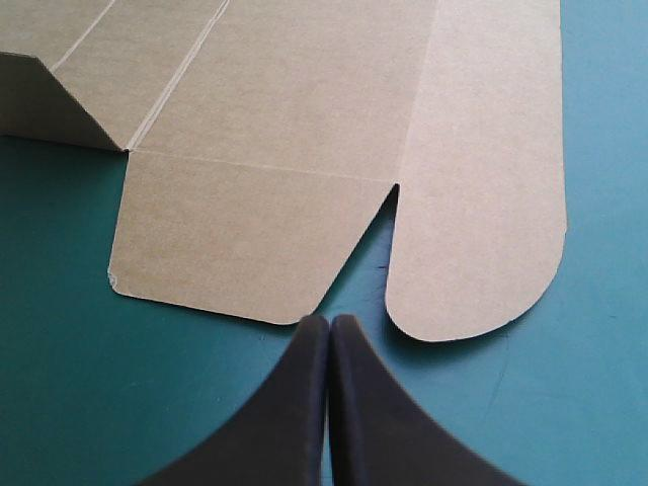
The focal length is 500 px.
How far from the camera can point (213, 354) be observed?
10.07 inches

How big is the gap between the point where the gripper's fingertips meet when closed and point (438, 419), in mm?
135

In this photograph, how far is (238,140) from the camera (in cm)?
34.0

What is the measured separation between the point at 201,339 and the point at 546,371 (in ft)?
0.563

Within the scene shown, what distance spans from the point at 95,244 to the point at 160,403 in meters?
0.108

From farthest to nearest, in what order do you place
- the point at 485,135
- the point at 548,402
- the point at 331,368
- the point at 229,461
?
the point at 485,135, the point at 548,402, the point at 331,368, the point at 229,461

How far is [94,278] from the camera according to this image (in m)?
0.284

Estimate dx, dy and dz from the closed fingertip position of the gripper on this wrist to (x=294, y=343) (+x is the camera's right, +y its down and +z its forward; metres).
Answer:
(-0.007, -0.007, -0.021)

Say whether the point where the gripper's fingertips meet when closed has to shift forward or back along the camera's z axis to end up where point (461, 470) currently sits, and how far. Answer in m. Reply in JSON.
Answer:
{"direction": "back", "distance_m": 0.060}

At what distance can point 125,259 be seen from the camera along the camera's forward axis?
287 mm

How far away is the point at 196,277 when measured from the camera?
0.911ft

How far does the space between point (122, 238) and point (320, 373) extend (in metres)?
0.237

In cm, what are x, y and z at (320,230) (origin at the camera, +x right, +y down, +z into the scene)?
(-0.1, 0.6, 29.3)

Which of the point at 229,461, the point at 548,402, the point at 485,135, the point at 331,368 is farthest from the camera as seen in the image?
the point at 485,135

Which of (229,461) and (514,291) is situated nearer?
(229,461)

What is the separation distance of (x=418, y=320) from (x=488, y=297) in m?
0.040

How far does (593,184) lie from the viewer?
1.013 ft

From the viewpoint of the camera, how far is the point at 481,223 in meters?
0.292

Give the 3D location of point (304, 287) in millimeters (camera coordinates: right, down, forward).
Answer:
(-10, 37, 272)

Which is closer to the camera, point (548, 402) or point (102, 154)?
point (548, 402)

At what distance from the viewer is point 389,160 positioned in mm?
324

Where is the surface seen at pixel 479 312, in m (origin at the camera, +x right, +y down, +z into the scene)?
(0.081, 0.048, 0.260)

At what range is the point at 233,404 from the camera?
24.1 cm

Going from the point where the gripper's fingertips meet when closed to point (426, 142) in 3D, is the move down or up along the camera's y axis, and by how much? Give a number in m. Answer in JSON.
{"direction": "up", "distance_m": 0.084}

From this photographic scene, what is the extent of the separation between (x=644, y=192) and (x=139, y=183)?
311mm

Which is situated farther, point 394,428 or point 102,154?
point 102,154

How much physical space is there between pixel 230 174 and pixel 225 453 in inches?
10.50
